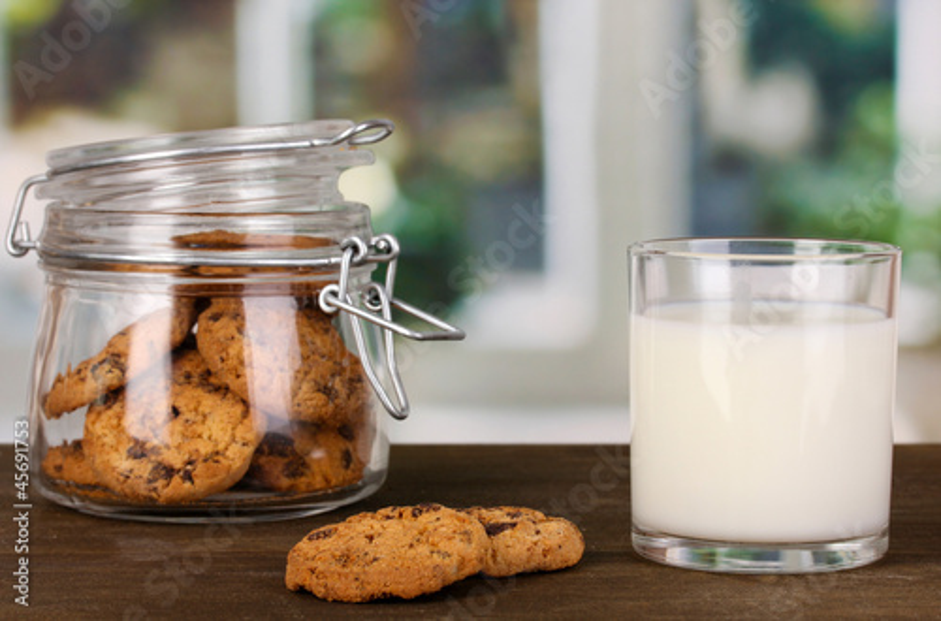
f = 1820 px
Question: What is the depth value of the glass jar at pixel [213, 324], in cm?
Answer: 55.4 centimeters

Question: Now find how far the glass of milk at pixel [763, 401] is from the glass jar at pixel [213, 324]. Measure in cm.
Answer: 17.0 centimeters

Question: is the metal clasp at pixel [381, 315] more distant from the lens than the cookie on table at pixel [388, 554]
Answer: yes

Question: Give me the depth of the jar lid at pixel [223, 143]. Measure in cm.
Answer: 56.5 centimeters

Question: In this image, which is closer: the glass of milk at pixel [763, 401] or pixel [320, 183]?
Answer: the glass of milk at pixel [763, 401]

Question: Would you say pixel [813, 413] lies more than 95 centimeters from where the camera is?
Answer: no

